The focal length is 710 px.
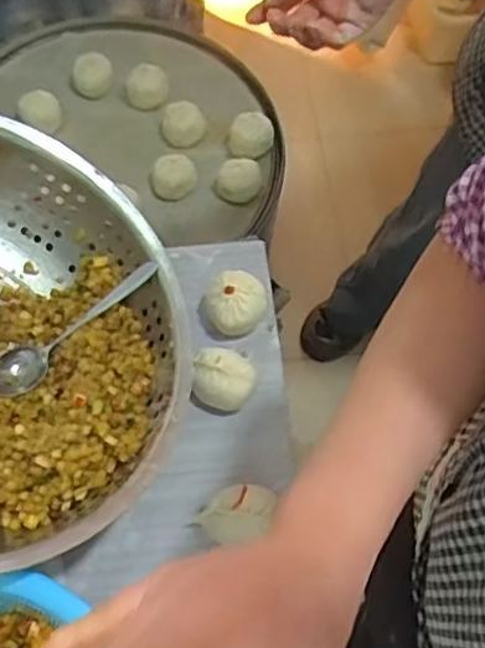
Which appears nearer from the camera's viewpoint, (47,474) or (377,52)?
(47,474)

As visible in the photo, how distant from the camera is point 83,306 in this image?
27.36 inches

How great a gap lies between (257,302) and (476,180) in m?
0.357

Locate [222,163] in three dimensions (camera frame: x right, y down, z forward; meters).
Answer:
(-0.032, -0.245, 1.125)

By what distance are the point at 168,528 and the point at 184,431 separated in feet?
0.333

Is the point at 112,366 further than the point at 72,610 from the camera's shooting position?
Yes

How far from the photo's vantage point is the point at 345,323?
1.465m

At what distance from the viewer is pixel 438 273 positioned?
41.8 centimetres

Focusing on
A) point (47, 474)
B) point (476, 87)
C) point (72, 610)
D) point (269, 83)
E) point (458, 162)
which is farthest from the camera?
point (269, 83)

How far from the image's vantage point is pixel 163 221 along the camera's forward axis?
3.770 feet

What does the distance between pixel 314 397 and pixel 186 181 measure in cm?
62.8

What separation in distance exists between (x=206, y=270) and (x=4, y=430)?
1.008ft

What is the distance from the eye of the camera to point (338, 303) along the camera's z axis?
1465 millimetres

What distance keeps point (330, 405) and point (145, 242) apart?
930mm

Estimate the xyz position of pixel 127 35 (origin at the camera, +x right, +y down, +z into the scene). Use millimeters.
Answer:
(-211, -519, 1325)

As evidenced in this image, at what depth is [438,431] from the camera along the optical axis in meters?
0.371

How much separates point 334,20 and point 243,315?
0.280 m

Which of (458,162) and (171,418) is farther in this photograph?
(458,162)

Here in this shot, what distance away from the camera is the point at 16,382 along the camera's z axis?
0.657 m

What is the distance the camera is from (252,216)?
1.183m

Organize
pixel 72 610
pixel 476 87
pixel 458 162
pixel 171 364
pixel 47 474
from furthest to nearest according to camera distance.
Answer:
pixel 458 162 > pixel 476 87 > pixel 171 364 > pixel 47 474 > pixel 72 610

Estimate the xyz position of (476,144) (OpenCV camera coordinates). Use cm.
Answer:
(31.0, -23.7, 100.3)

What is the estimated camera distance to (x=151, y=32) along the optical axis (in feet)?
4.481
